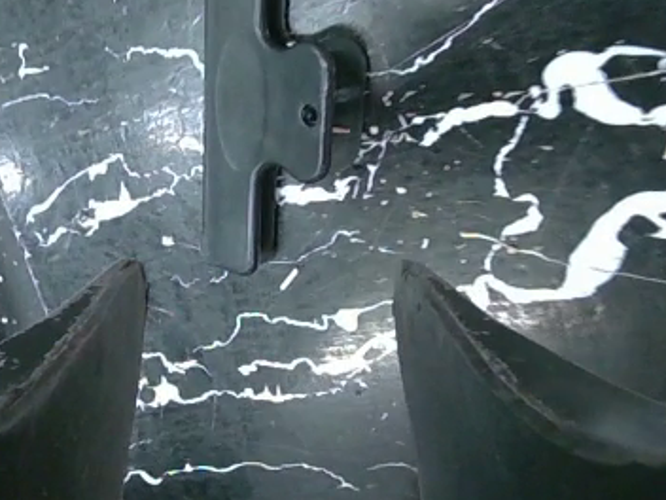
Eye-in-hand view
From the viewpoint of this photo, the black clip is 7.5 inches away.
